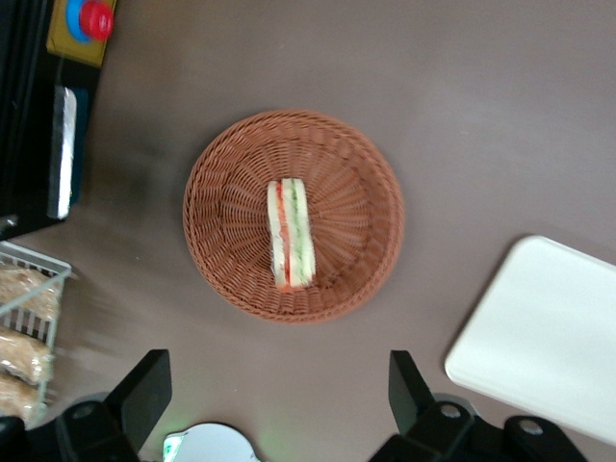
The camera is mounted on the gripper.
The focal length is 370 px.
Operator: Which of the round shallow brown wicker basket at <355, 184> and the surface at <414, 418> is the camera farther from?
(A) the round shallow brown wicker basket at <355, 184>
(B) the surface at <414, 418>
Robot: (A) the round shallow brown wicker basket at <355, 184>
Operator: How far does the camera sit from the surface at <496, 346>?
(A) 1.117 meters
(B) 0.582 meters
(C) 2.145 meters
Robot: (B) 0.582 meters
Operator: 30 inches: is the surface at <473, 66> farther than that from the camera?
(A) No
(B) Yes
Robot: (A) No
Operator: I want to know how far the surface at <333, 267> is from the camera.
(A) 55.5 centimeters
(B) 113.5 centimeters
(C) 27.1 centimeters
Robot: (A) 55.5 centimeters
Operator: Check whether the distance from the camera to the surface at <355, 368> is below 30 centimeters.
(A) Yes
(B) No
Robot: (B) No
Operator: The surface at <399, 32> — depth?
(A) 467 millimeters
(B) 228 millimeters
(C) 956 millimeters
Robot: (A) 467 millimeters
